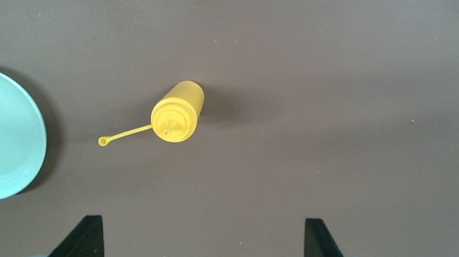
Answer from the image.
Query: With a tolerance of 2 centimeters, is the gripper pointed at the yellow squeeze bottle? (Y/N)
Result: N.
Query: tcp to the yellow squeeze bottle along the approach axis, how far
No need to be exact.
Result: Ignoring sideways offset, the yellow squeeze bottle is ahead of the fingertips along the approach axis by 18 centimeters.
